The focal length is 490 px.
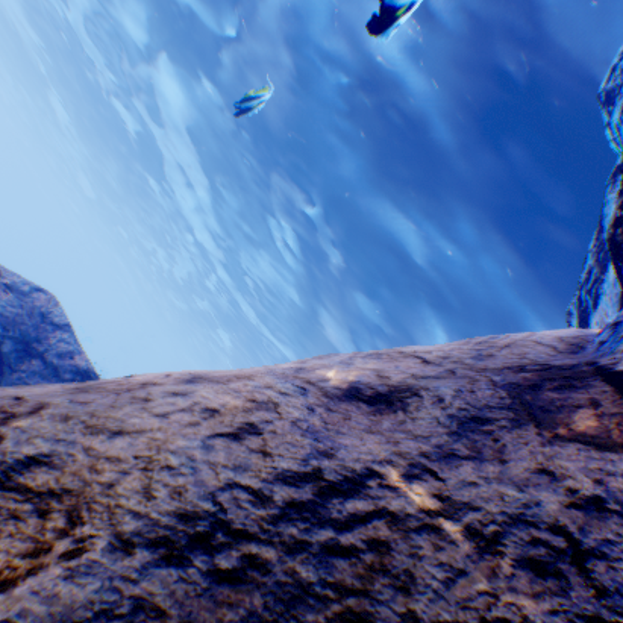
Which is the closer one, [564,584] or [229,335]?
[564,584]

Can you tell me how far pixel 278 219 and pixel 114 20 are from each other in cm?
952

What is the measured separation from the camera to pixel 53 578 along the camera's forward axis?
107cm

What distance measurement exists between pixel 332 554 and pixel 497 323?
413 inches

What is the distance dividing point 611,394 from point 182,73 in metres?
16.6

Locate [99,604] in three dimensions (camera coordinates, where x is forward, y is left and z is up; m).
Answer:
(1.06, 0.49, -0.68)

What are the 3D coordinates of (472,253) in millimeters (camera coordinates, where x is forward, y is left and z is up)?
(10415, -3268, 1173)

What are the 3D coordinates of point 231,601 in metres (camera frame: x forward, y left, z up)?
(1.20, 0.21, -0.73)

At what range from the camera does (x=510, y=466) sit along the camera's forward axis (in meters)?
1.86

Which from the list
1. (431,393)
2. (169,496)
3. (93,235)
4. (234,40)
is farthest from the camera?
(93,235)

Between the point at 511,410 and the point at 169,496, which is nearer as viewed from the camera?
the point at 169,496

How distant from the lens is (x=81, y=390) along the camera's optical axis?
1.98 metres

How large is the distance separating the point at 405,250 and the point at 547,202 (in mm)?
4037

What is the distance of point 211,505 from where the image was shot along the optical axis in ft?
4.51

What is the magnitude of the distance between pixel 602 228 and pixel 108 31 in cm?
2006

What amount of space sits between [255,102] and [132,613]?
18.8 feet

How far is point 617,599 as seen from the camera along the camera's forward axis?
1496mm

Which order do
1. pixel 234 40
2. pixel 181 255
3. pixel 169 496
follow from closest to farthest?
pixel 169 496, pixel 234 40, pixel 181 255

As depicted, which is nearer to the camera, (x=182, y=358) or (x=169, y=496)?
(x=169, y=496)

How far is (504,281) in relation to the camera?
1019cm

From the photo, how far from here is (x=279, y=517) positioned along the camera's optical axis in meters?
1.42

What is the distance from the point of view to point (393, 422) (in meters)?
2.11

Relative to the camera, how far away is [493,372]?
2.55 meters
